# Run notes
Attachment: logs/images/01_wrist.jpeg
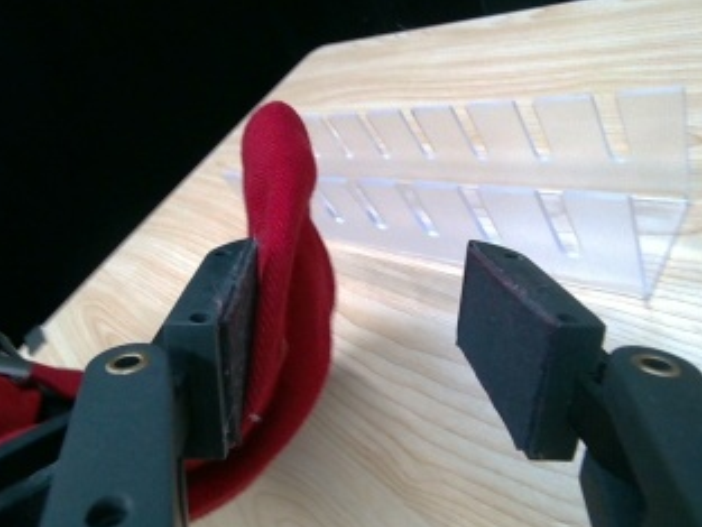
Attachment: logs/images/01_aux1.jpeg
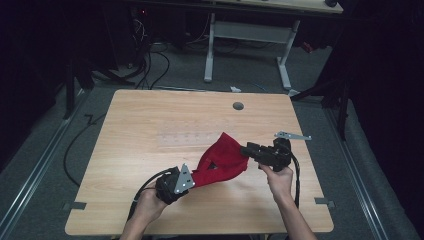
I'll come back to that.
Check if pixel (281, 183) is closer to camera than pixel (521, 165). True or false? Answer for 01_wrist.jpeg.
true

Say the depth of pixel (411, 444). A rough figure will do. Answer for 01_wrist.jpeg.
It's 0.23 meters away.

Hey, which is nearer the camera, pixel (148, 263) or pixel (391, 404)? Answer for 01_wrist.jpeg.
Pixel (391, 404) sits closer.

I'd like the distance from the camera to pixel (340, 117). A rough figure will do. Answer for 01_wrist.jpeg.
0.35 meters, roughly.

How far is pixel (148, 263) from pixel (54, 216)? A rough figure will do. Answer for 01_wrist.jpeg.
I get 0.39 meters.

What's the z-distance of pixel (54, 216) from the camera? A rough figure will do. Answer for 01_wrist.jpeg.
0.75 meters, roughly.

